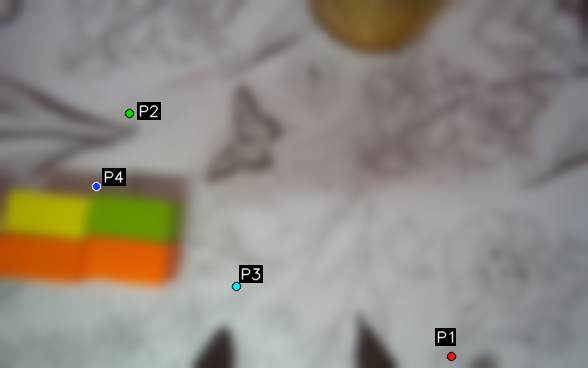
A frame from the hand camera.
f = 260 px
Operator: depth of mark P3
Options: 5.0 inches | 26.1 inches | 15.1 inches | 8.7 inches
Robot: 8.7 inches
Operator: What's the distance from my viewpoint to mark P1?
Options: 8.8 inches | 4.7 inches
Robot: 8.8 inches
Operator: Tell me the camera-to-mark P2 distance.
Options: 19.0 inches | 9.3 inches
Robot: 9.3 inches
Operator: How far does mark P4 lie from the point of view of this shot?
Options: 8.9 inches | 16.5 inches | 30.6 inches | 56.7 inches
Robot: 8.9 inches
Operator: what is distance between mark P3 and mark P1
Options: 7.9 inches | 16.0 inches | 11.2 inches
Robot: 7.9 inches
